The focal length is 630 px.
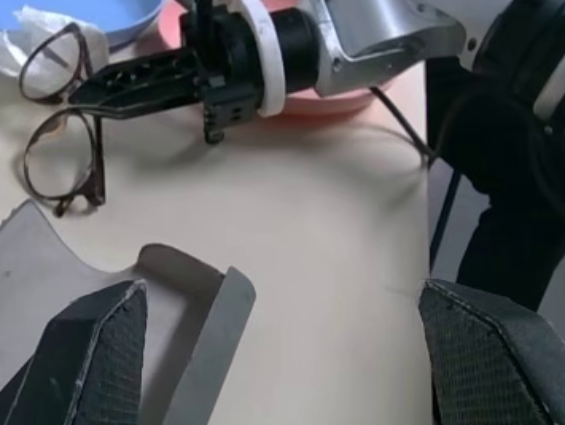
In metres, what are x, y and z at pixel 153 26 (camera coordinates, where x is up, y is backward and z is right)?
(0.153, -0.517, -0.106)

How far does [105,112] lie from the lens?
35.1cm

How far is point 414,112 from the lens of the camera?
1.666 feet

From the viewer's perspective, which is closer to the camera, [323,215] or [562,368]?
[562,368]

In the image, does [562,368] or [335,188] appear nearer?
[562,368]

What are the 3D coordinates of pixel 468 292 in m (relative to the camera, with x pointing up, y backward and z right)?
(-0.012, -0.094, 0.027)

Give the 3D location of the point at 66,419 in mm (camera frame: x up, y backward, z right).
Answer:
(-21, -62, -22)

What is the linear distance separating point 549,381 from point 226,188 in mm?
317

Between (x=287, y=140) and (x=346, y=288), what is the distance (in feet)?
0.45

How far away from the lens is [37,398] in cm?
6.4

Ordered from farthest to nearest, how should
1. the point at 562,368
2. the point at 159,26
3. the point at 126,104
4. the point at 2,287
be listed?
the point at 159,26
the point at 126,104
the point at 2,287
the point at 562,368

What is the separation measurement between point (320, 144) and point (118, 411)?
371 millimetres

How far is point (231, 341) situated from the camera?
10.31 inches

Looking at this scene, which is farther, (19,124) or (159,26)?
(159,26)

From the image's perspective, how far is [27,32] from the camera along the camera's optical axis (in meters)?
0.41

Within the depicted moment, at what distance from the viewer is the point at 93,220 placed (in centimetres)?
33.2

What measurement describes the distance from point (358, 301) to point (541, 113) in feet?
0.48

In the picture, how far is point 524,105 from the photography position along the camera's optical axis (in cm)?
36.6

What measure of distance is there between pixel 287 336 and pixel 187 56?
168 millimetres

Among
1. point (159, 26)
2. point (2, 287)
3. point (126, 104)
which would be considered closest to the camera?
point (2, 287)

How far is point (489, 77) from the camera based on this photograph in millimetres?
376

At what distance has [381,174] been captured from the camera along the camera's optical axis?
1.403 ft

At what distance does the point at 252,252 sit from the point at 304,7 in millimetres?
148
